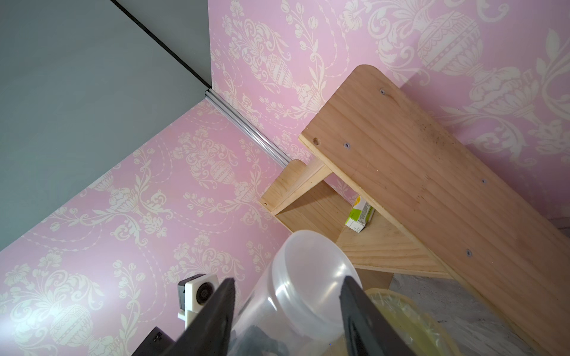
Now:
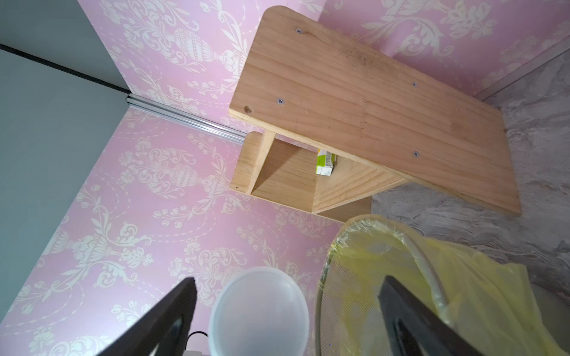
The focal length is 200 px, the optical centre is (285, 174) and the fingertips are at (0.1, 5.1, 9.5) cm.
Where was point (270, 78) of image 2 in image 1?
[344, 122]
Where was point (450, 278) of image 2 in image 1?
out of view
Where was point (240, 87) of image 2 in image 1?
[316, 120]
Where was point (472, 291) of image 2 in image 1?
out of view
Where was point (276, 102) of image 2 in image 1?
[343, 145]
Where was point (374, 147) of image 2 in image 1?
[425, 226]
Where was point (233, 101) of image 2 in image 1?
[306, 129]
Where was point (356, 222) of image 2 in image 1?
[382, 295]
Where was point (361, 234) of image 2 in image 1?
[383, 310]
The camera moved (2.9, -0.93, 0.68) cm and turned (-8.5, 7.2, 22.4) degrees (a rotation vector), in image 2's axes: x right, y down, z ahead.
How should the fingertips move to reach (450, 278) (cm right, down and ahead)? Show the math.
Match in image 1: out of view, so can't triangulate
Depth ≈ 17.0 cm
Right of the camera ≈ 14.0 cm
Down from the camera ≈ 8.2 cm
Offset = (right, down, depth) - fingertips = (14.0, 8.2, 17.0) - (0.1, 5.1, 9.5) = (13.9, 3.1, 7.5) cm
Would closing now pinch that exact spot? no
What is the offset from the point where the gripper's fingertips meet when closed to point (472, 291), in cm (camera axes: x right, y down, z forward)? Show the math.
Match in image 1: out of view, so can't triangulate
Depth ≈ 16.3 cm
Right of the camera ≈ 15.3 cm
Down from the camera ≈ 8.9 cm
Offset = (right, down, depth) - fingertips = (15.3, 8.9, 16.3) - (0.1, 5.1, 9.5) = (15.2, 3.8, 6.8) cm
Would closing now pinch that exact spot? no
